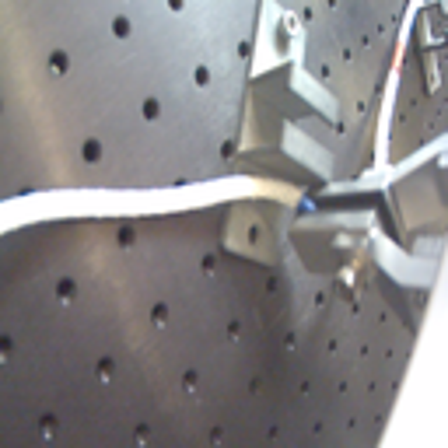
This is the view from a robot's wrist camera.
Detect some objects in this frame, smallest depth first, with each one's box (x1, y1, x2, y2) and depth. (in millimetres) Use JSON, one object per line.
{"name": "white cable", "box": [0, 175, 301, 234], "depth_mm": 96}
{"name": "gray metal bracket", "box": [220, 0, 340, 266], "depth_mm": 133}
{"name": "metal screw", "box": [280, 10, 301, 38], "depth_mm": 156}
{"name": "white cable", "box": [374, 0, 424, 172], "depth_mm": 210}
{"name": "gray metal bracket", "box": [416, 10, 441, 94], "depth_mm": 255}

